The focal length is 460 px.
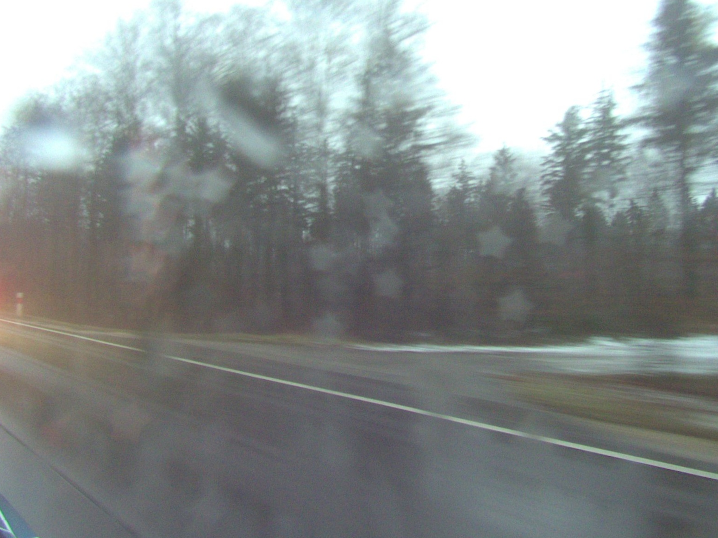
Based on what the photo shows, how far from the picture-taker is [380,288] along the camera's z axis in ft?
48.9

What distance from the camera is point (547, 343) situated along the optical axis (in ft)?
60.4

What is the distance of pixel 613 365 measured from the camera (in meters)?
12.5

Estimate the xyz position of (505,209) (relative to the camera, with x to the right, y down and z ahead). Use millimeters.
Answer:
(6384, -2496, 20106)

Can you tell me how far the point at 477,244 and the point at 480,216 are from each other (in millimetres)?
1772

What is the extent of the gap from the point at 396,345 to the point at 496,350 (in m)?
3.21

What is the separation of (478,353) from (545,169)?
8.18 meters

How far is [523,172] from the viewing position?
17726mm

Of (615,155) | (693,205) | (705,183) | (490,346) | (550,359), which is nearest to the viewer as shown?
(693,205)

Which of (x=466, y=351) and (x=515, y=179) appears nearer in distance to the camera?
(x=466, y=351)

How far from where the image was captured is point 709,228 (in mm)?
9078

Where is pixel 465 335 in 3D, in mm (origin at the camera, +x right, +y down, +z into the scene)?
(3750, 2272, 16149)

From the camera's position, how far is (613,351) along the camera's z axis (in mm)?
16215

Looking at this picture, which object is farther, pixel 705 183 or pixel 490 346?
pixel 490 346

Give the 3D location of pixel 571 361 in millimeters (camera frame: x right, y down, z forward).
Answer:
(6141, 2586, 13305)

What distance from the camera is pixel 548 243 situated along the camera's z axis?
1772 centimetres

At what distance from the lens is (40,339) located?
1167cm

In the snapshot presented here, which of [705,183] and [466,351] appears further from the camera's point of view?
[466,351]

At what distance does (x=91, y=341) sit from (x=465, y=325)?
11846 millimetres

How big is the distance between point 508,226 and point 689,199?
32.3 feet

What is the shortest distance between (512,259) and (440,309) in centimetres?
475

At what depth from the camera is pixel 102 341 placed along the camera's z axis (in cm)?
1199

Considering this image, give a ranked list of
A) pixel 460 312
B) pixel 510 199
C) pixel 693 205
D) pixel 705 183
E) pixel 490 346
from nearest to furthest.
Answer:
pixel 693 205
pixel 705 183
pixel 490 346
pixel 460 312
pixel 510 199
